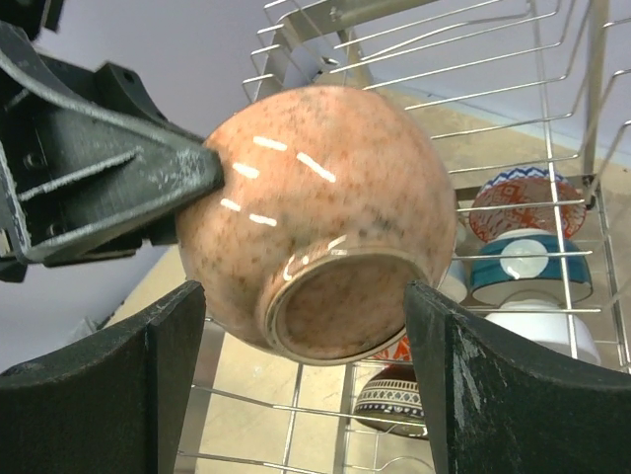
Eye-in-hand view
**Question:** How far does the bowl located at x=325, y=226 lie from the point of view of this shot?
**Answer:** ~14.2 cm

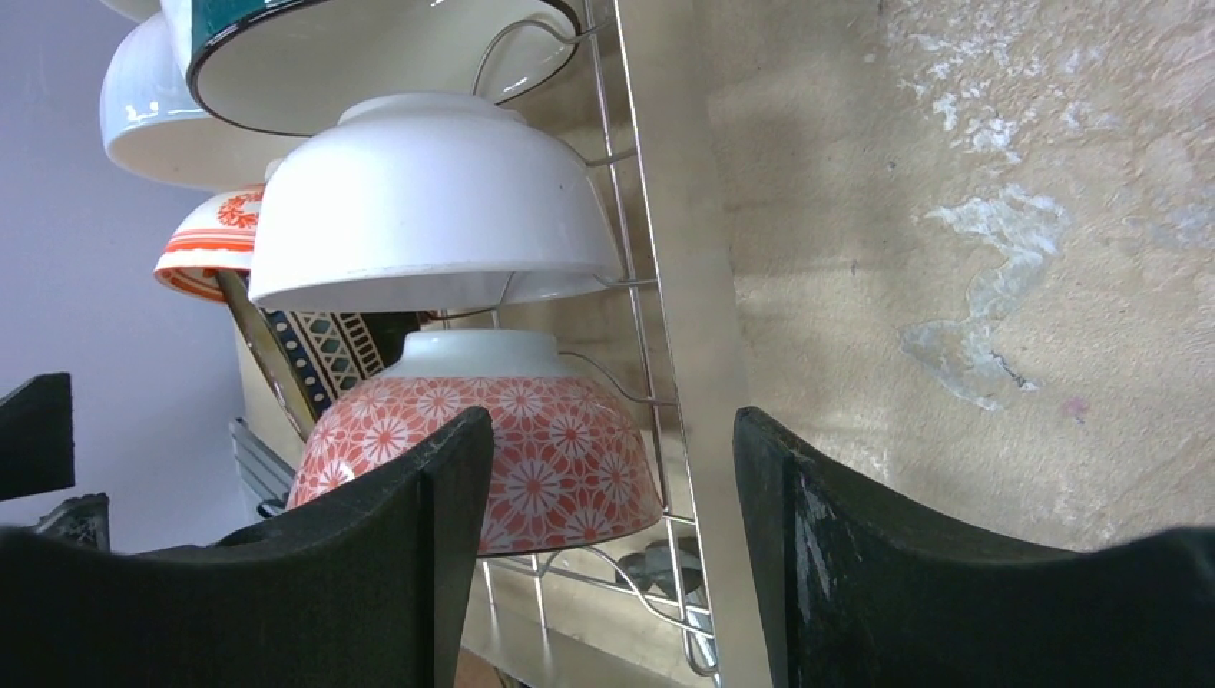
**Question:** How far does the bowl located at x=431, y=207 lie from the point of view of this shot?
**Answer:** ~14.9 cm

